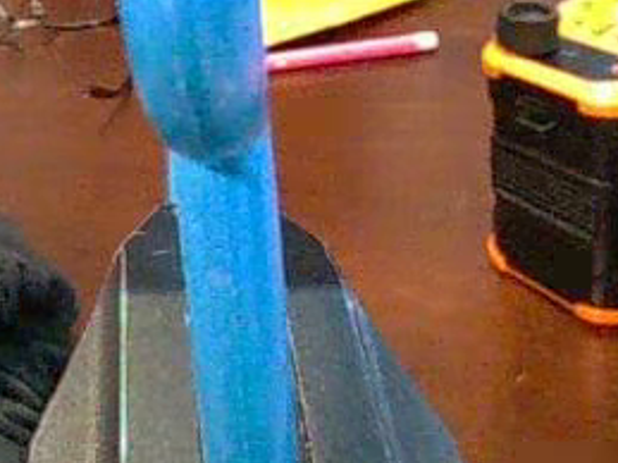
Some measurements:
Check whether the distance from the camera to point (220,313) is below 3 cm. Reply YES or NO.
NO
the camera and point (10,433) less than 68 cm apart? Reply YES or NO.
YES
I'd like to know the distance between point (10,433) and point (192,211). A rough figure will do.
24 cm
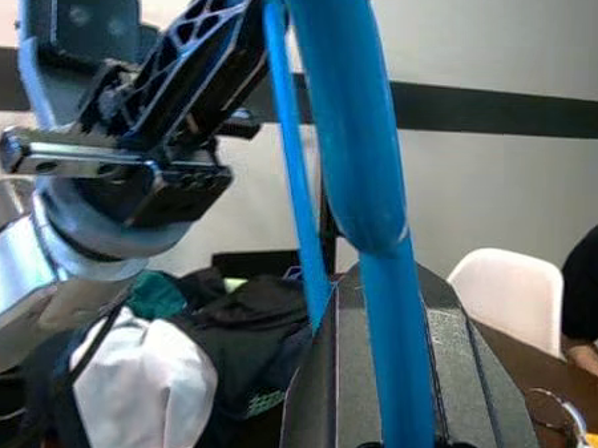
Check whether the distance from the camera to the blue bar near (354,169) is below 3 cm. Reply YES or NO.
NO
the camera and point (322,122) less than 7 cm apart? Reply YES or NO.
YES
I'd like to know the distance between point (210,192) and point (370,282). A rough figure will do.
16 cm
